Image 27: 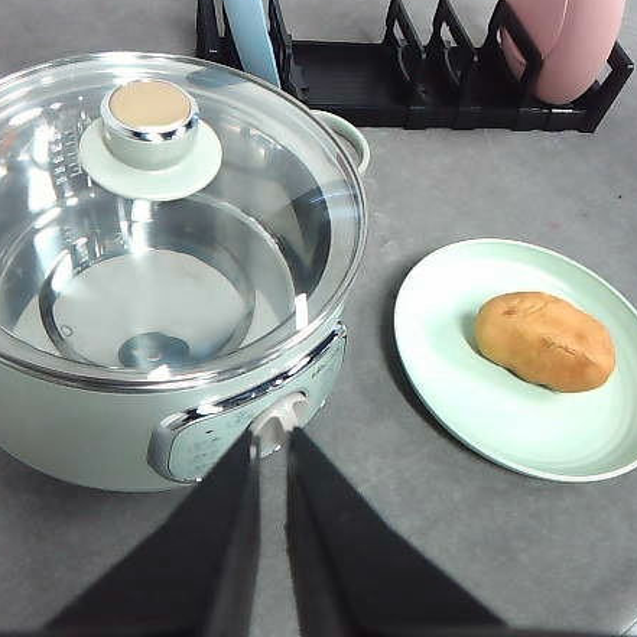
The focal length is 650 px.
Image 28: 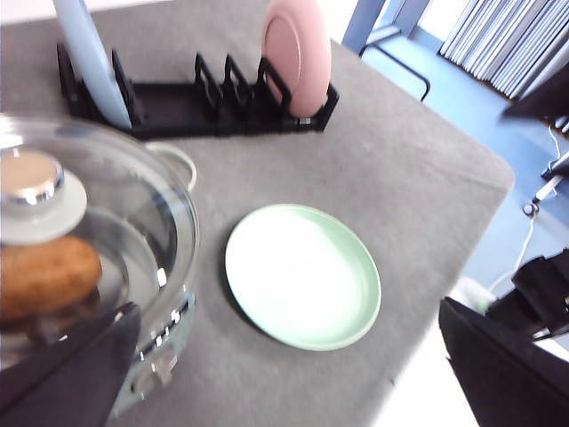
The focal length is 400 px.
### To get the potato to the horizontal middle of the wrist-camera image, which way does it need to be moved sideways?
right

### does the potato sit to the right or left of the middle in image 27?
right

